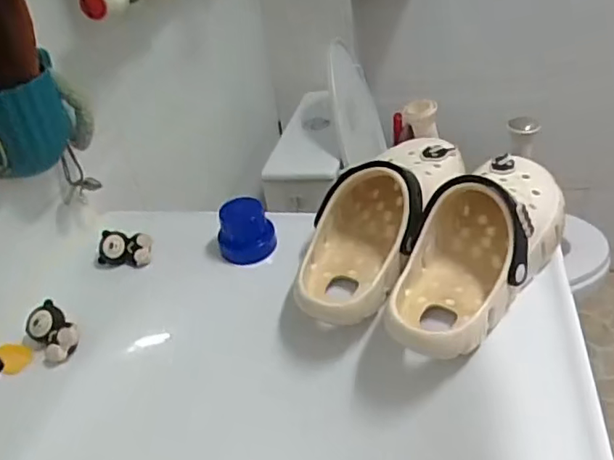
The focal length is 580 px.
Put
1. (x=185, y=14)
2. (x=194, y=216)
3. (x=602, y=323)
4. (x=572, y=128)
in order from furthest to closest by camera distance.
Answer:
1. (x=602, y=323)
2. (x=572, y=128)
3. (x=185, y=14)
4. (x=194, y=216)

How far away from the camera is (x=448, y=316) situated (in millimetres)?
511

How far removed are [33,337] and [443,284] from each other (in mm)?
373

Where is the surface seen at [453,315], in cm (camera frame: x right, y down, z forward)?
(12.7, 7.4, 50.3)

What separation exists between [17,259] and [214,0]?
596 millimetres

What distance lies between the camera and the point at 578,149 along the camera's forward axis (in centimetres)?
140.6

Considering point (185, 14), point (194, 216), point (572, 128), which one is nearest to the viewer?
point (194, 216)

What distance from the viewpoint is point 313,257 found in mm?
579

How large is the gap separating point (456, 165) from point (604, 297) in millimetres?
1304

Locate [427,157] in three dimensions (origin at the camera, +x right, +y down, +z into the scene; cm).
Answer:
(12.6, -7.7, 60.9)

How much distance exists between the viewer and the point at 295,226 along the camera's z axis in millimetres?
642

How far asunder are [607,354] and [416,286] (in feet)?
4.054

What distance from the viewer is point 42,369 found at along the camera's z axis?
20.03 inches

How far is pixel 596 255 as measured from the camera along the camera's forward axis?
3.811ft

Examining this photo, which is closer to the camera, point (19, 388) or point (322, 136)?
point (19, 388)

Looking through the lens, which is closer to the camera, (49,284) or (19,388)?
(19,388)

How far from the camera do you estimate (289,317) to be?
575 mm

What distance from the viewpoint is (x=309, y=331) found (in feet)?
1.830

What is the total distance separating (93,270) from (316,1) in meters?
0.868

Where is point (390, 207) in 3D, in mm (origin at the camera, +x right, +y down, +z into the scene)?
(92, -24, 639)

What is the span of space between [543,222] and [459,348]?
6.08 inches

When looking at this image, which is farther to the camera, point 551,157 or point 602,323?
point 602,323

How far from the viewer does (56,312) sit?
0.531 metres
